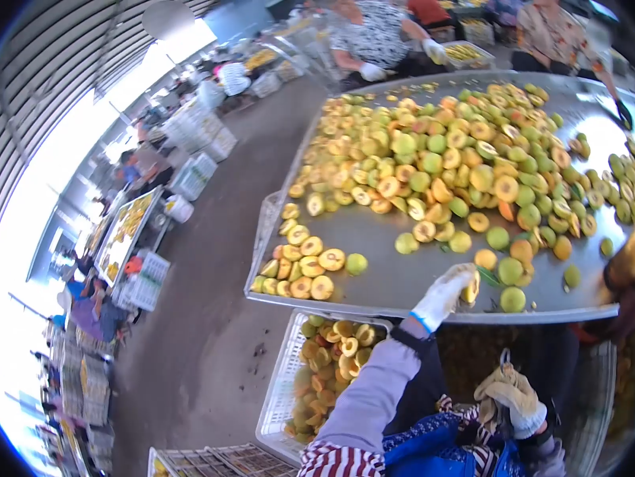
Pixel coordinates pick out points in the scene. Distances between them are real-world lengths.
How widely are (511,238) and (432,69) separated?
1.131 metres

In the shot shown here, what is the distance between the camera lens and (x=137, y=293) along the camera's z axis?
68.20 inches

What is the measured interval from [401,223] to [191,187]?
7.825 feet

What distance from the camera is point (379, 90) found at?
3.474 ft

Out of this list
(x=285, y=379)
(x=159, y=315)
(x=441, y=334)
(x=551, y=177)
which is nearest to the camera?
(x=551, y=177)

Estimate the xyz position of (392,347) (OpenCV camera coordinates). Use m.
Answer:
(0.116, 0.172, 0.341)

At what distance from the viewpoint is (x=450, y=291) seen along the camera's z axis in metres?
0.348

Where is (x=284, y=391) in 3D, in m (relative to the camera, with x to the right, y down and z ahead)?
(-0.124, 0.569, 0.769)

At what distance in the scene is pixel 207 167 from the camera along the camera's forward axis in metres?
2.517

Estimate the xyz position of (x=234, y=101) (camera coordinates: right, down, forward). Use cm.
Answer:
(-165.7, -271.3, 408.2)

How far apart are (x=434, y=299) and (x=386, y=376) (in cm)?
14.6

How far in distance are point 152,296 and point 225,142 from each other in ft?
6.273

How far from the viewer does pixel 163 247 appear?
2395 millimetres

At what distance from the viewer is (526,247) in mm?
410

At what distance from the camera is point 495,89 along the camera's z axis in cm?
67.2

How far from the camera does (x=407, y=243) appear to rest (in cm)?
59.2

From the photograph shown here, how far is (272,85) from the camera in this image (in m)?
3.332

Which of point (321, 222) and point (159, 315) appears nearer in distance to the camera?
point (321, 222)

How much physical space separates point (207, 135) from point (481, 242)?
2.818m

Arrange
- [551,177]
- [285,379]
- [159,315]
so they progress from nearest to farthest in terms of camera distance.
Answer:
[551,177], [285,379], [159,315]

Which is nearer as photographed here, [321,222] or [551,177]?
[551,177]

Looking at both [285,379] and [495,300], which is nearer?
[495,300]

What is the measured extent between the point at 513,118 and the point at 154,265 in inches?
102.37
